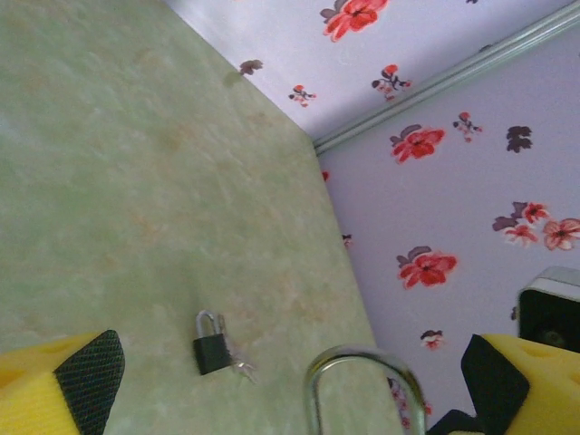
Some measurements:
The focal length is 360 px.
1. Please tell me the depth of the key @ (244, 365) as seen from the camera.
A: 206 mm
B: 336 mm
B
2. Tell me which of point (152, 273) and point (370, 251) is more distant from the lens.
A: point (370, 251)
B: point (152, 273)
A
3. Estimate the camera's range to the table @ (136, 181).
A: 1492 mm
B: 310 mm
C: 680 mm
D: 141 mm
B
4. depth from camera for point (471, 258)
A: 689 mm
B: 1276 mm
A
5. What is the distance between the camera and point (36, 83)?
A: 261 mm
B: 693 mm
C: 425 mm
A
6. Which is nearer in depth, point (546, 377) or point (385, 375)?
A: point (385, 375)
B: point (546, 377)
B
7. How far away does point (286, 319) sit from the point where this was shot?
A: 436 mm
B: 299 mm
A
